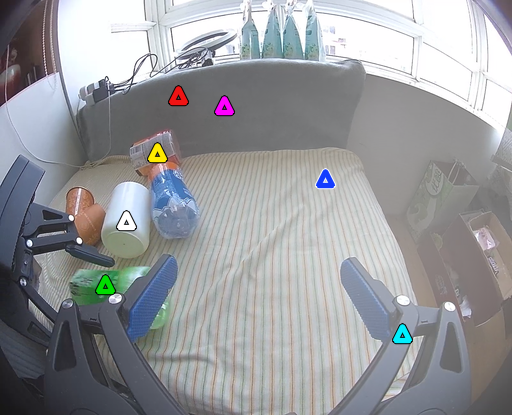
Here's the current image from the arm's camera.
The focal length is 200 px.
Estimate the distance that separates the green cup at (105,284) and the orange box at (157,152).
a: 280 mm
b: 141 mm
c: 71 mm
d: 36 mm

a

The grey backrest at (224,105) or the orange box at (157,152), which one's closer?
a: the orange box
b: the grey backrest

a

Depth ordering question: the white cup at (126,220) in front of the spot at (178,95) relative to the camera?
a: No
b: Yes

b

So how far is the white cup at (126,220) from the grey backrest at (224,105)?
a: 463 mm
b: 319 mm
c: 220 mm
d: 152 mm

b

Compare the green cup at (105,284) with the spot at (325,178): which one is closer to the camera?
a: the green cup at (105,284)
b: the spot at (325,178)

a

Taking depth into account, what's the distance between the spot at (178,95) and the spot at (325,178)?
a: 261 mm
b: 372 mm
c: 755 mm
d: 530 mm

b

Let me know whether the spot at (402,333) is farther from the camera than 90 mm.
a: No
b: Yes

a

